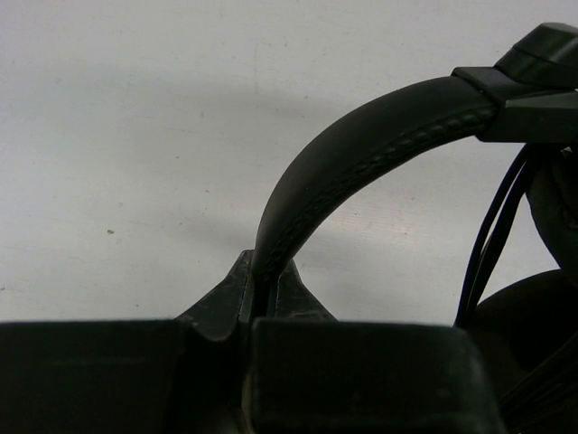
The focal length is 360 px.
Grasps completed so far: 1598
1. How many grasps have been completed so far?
So far, 1598 grasps have been completed.
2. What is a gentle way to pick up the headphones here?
Grip the padded band lightly.
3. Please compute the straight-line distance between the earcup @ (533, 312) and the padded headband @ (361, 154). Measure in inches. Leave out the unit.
5.0
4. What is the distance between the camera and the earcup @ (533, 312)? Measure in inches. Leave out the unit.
6.1
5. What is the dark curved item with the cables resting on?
It is resting on a pale, slightly marked surface.
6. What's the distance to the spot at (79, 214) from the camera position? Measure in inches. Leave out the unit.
14.2
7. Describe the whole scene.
A pair of black headphones lies over a whitish surface with small specks and marks, with its stitched band curving from the middle toward the upper right. Thin dark cables and rounded parts are on the right, and the dark jaws of a gripper fill much of the bottom edge.
